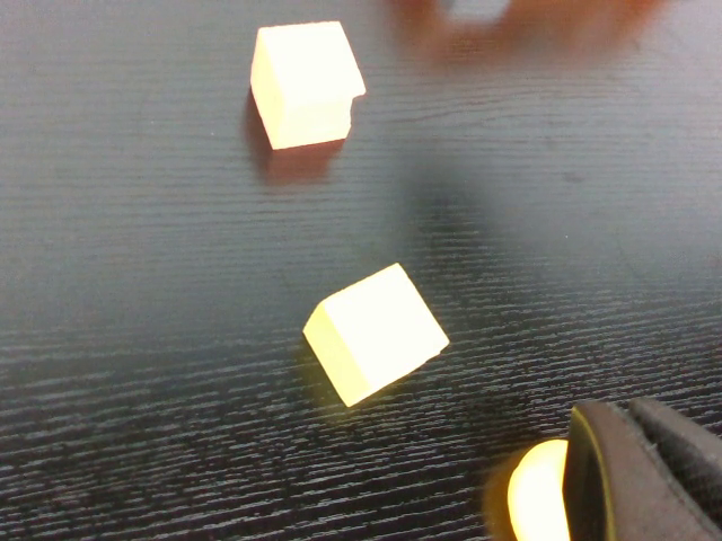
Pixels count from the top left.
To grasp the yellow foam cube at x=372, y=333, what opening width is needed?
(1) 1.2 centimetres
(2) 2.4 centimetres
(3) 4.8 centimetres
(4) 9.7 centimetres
(3) 4.8 centimetres
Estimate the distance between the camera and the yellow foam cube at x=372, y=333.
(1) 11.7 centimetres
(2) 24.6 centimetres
(2) 24.6 centimetres
